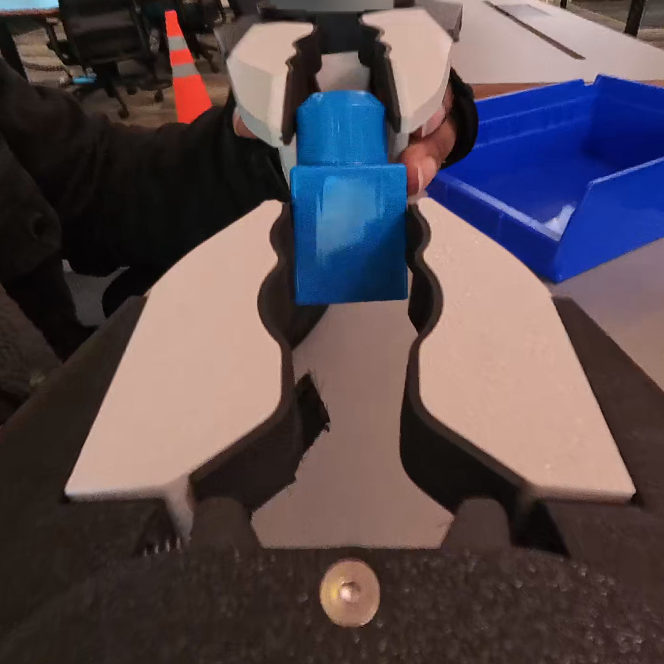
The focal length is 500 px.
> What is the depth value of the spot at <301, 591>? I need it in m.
0.055 metres.
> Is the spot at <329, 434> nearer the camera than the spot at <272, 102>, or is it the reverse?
The spot at <272, 102>.
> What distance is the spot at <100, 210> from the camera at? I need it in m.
0.397 metres.
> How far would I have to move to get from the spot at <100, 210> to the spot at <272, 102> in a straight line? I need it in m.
0.316 metres.
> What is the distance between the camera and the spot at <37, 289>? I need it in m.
0.357 metres.
